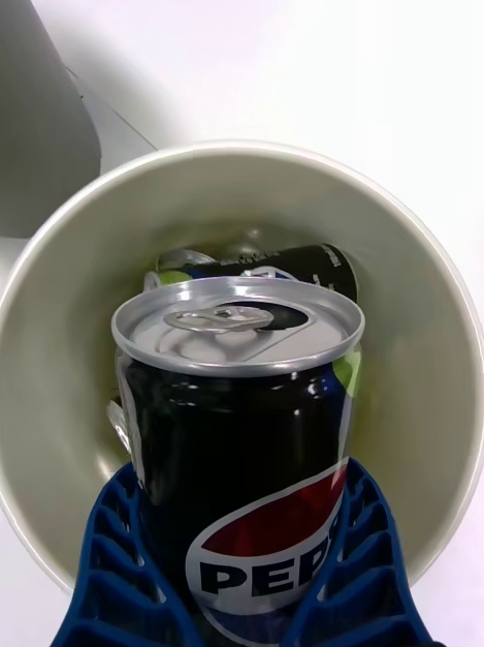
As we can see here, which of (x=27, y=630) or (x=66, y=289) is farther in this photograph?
(x=27, y=630)

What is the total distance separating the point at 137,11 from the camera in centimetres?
39.8

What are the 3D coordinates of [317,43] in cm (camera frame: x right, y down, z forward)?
(7.4, -27.3, 39.5)

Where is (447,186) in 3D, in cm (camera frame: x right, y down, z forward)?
(19.6, -13.1, 38.6)

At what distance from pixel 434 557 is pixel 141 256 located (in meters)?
0.202

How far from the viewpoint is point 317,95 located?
393mm

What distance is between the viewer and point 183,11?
0.397m

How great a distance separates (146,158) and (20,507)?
0.154m

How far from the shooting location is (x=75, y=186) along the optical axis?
1.188ft

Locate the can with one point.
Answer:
(244, 448)

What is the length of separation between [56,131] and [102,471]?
0.237 meters

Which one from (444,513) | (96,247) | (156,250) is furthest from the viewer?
(156,250)

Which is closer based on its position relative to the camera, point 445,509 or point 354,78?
point 445,509

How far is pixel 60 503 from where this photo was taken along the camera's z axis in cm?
18.4

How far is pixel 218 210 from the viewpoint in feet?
0.715

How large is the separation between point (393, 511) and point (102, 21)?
48.6 centimetres

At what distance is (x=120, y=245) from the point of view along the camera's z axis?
21.0 centimetres

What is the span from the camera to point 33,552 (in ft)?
0.529
